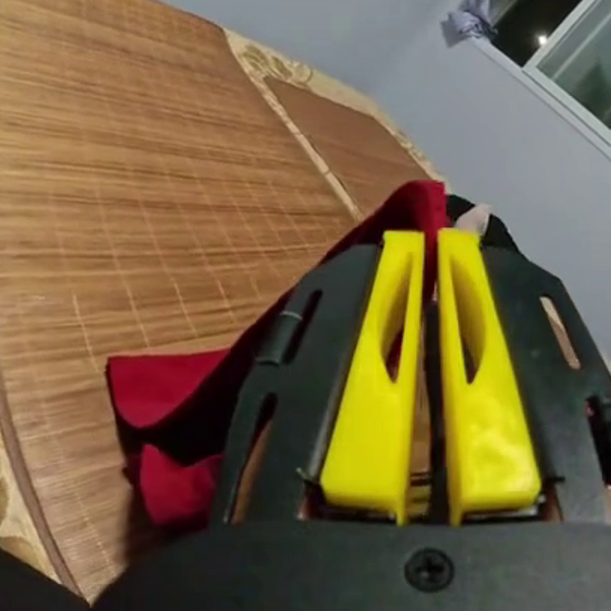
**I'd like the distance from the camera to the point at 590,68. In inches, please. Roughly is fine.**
~75 in

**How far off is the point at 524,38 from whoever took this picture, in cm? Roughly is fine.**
~215 cm

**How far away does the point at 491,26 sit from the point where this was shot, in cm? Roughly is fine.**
~226 cm

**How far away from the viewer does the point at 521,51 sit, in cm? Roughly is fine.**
~218 cm

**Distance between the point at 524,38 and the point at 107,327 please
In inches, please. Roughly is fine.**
~116 in

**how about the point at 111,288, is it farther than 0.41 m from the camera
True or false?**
True

